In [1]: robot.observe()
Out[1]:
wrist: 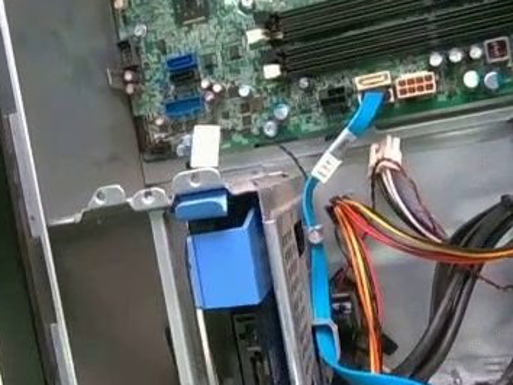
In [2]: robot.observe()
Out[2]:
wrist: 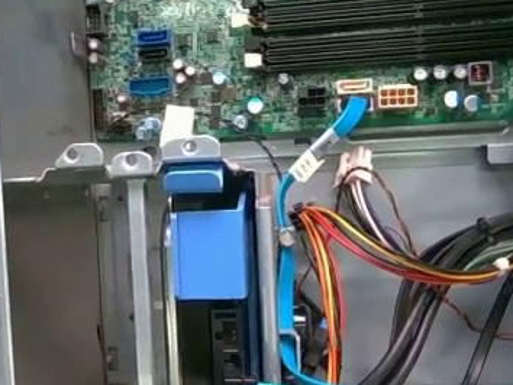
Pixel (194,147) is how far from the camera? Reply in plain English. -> Close to 168 millimeters.
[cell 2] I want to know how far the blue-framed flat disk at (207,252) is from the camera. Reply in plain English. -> Its depth is about 169 millimeters.
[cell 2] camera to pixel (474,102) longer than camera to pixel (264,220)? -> yes
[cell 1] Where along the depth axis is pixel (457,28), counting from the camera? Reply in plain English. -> It's roughly 302 millimeters from the lens.
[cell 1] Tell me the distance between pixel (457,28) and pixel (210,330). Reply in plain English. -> Just about 202 millimeters.
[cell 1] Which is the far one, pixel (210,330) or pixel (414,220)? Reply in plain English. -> It would be pixel (414,220).
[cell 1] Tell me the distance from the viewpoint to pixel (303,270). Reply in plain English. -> Around 259 millimeters.
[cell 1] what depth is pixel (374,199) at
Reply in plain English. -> 329 millimeters or so.
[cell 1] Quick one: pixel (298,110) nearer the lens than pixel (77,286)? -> no
